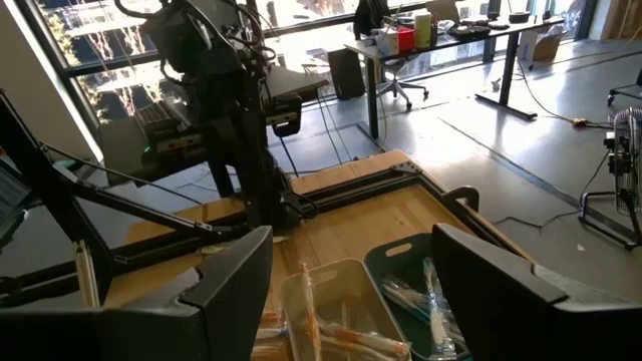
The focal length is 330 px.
Q: Work out how far the spot at pixel 514,198 is from the camera's viewpoint. (Unit: m)
A: ~2.01 m
Q: Is the distance from the camera to the spot at pixel 130,207 greater than the distance to the spot at pixel 465,108?
A: nope
Q: Between the spot at pixel 387,52 and the spot at pixel 148,110, which is nearer the lens?
A: the spot at pixel 148,110
Q: From where this photo was taken, how far away is the spot at pixel 427,153? (Unit: m)
A: ~2.59 m
Q: Is the spot at pixel 211,185 out past 6 m from the camera?
A: nope
